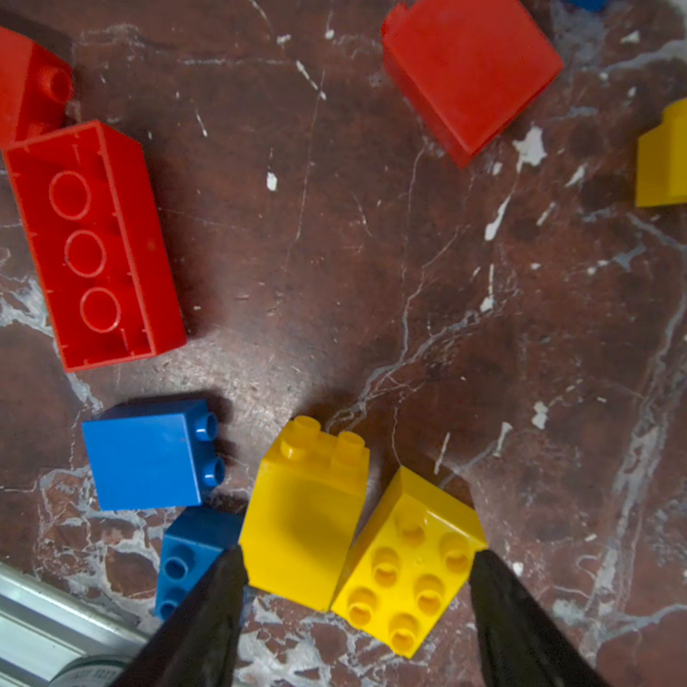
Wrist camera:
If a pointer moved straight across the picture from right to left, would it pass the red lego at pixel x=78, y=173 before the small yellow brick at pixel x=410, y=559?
no
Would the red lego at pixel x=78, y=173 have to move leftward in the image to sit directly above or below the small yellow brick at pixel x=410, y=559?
no
